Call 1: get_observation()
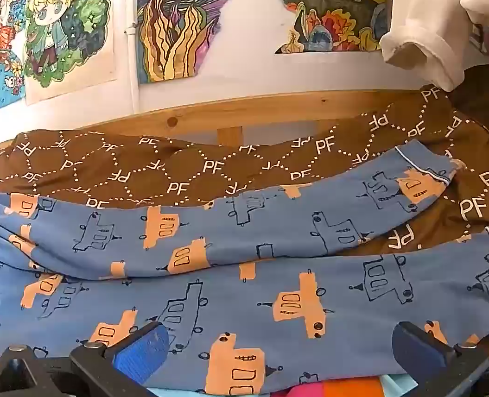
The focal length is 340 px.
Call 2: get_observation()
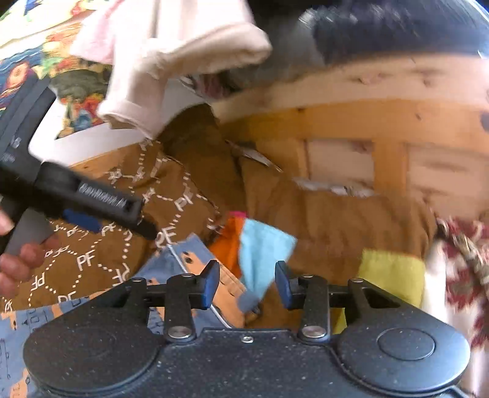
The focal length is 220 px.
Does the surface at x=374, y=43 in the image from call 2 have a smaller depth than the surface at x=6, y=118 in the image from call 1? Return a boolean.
true
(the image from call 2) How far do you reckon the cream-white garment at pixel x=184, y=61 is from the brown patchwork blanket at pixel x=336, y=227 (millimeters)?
246
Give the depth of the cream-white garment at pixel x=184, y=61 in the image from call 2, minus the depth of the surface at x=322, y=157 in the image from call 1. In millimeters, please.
-319
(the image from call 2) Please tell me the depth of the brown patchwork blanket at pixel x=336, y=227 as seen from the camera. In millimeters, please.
174
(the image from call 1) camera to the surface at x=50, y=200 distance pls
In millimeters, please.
431
